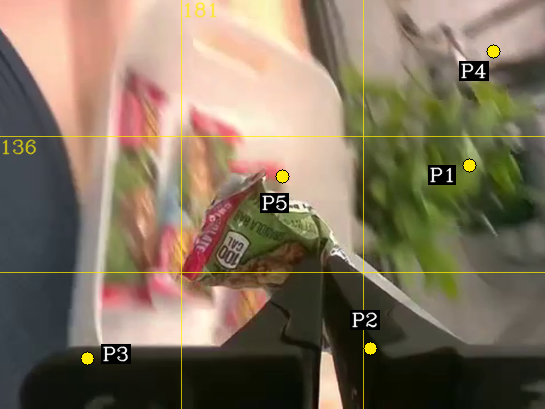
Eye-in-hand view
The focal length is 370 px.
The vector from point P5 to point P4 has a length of 311.8 centimetres.
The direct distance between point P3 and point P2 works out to 4.4 centimetres.
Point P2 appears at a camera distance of 6.1 centimetres.
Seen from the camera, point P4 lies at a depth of 268.5 centimetres.
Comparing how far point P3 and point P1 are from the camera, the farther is point P1.
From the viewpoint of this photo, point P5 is 27.9 centimetres away.
